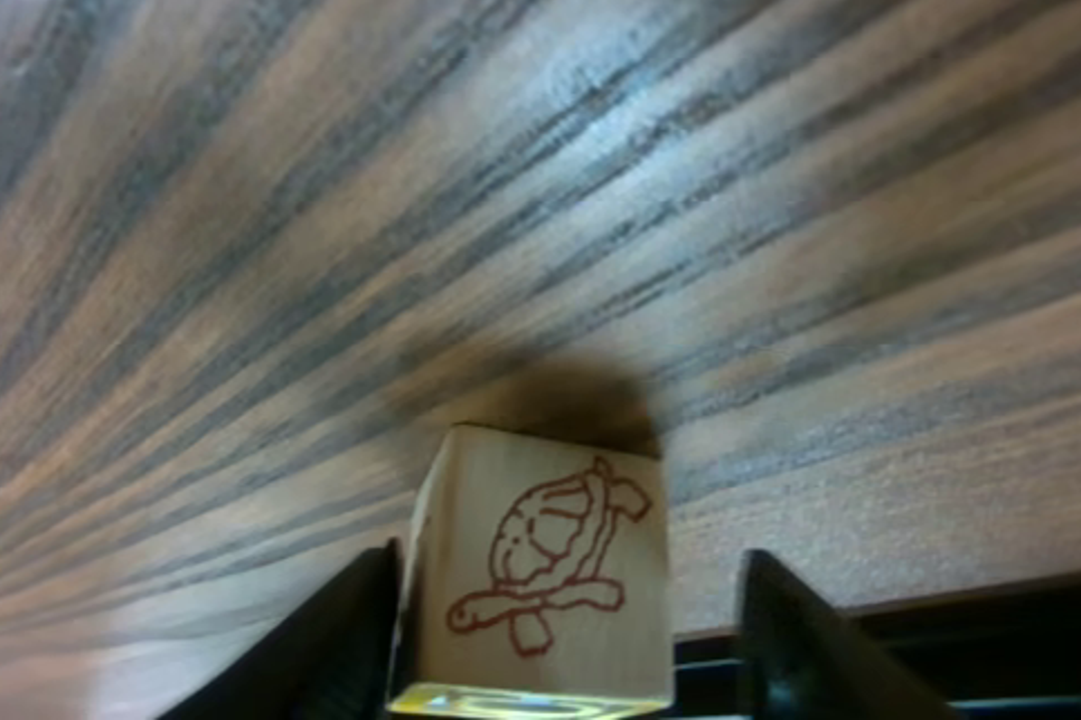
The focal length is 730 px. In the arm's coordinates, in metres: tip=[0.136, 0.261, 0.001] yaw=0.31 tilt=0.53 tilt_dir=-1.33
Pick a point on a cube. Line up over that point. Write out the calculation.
Cube: pixel (538, 640)
Going straight down, the gripper lands at: (571, 480)
Offset right in the image ≈ -0.002 m
Offset up in the image ≈ 0.015 m (as if seen from straight overhead; perspective puts the point's pixel below the landing spot)
Image right, in the arm's axes = (cos(yaw), sin(yaw)) = (cos(0.31), sin(0.31)) = (0.952, 0.305)
Image up, in the arm's axes = (-sin(yaw), cos(yaw)) = (-0.305, 0.952)
Move = offset right × image right + offset up × image up = -0.002 × (0.952, 0.305) + 0.015 × (-0.305, 0.952) = (-0.006, 0.014) m
Goal = tip + move = (0.136, 0.261) + (-0.006, 0.014) = (0.130, 0.275) m
Length of the move = √((-0.006)² + 0.014²) = 0.015 m
Lined up already (within 0.02 m)? 0.015 < 0.02, so yes
